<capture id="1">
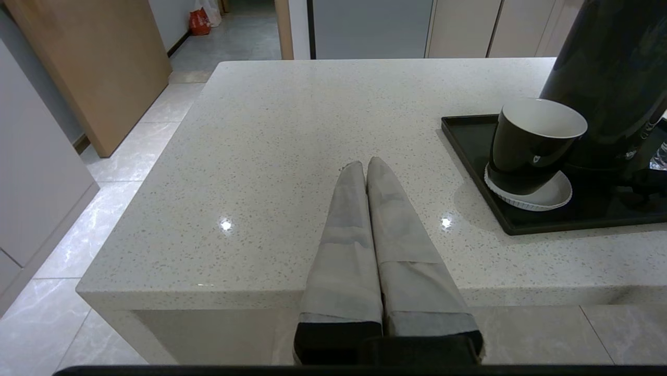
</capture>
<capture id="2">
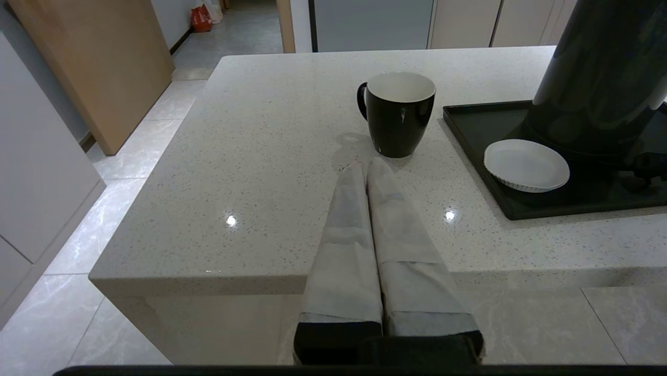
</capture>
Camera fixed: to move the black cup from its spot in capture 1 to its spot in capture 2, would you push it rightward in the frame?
No
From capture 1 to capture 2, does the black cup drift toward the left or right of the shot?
Left
